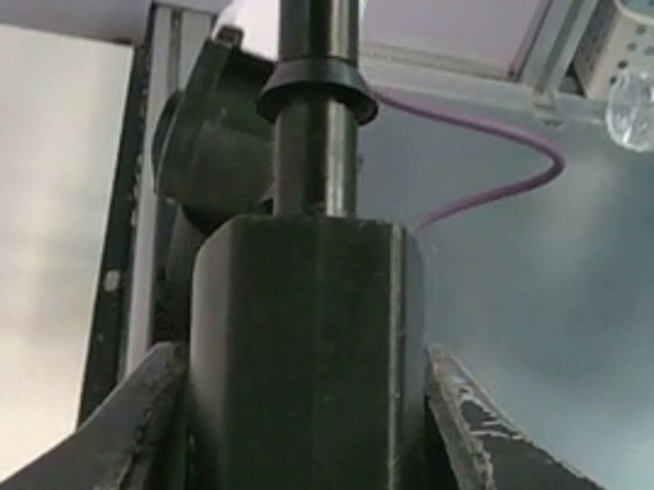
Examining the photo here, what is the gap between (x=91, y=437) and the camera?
0.10 metres

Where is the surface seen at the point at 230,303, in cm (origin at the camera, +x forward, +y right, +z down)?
(9.7, -0.9, 0.5)

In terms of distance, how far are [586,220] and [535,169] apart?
57 millimetres

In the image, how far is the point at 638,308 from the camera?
0.64 m

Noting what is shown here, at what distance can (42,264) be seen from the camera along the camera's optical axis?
21.48 inches

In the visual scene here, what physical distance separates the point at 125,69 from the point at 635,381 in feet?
1.26

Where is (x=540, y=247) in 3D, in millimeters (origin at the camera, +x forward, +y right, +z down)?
(663, 134, 2)

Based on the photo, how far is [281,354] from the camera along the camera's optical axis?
0.10 metres

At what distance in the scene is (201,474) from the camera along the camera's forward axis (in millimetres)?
92

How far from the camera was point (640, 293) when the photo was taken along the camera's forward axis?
0.65 m

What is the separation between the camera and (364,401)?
0.09 metres

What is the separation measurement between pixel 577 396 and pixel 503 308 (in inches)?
2.72

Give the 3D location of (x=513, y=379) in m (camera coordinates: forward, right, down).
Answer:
(0.564, 0.100, 0.072)

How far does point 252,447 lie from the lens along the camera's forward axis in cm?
9.0

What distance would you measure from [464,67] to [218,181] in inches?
16.43

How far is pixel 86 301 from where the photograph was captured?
0.53 m

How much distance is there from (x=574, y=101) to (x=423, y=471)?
2.430 feet
